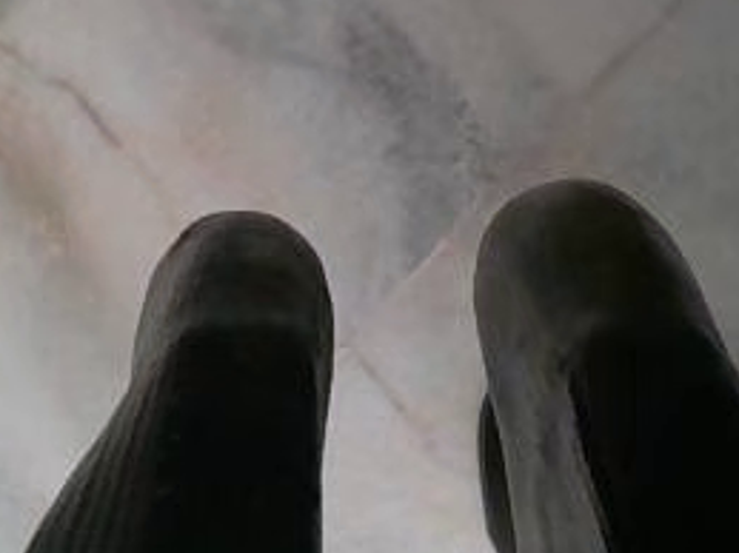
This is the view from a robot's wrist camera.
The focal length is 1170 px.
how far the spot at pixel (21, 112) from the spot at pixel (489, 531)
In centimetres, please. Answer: 36.2 centimetres.
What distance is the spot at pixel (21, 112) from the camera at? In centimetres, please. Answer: 67.5 centimetres.
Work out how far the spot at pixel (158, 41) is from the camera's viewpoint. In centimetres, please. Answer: 67.1 centimetres.
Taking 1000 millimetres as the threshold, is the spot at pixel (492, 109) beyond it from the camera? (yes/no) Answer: No.
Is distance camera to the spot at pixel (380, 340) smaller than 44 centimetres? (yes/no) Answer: No.
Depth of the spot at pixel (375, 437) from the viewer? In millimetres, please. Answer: 672 millimetres.
